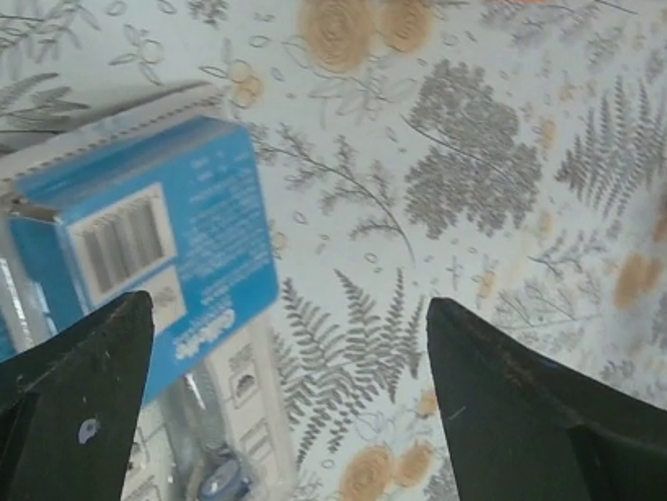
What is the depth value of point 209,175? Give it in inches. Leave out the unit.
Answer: 8
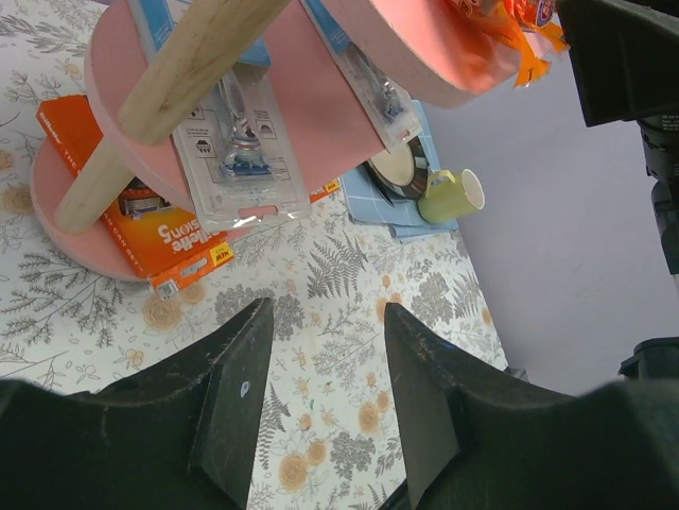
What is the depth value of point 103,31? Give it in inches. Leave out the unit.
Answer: 10
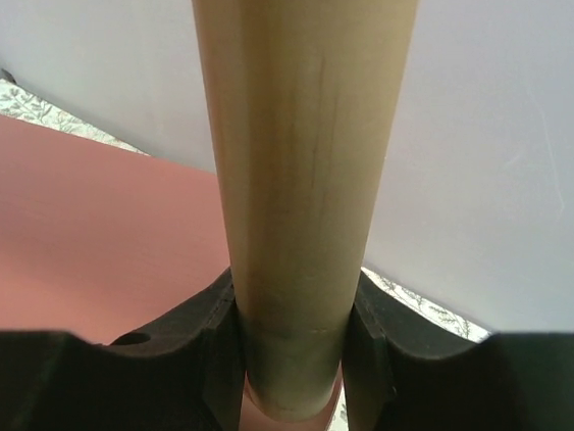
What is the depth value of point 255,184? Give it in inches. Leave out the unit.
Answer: 3
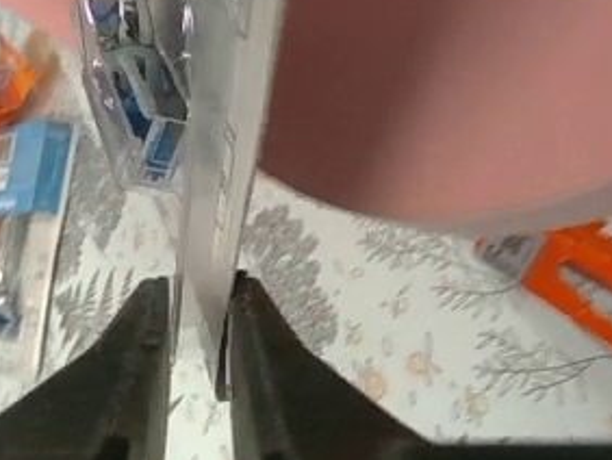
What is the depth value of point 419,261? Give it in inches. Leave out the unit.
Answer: 15
